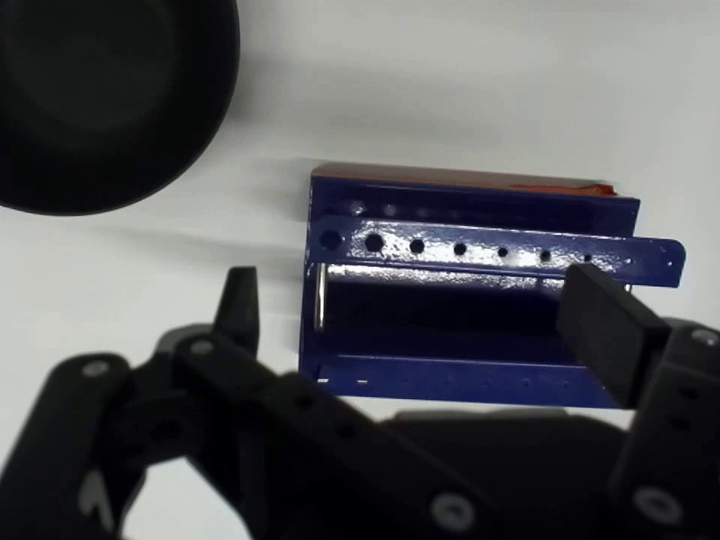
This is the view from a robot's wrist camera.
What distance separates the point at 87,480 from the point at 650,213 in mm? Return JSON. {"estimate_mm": 403}
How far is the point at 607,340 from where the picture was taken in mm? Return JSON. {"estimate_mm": 141}
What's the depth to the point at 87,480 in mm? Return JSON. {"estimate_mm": 76}
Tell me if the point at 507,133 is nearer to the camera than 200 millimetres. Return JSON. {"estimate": false}
